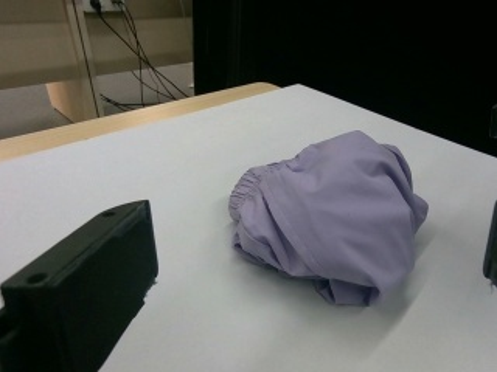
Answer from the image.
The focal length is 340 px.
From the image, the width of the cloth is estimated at 150 millimetres.
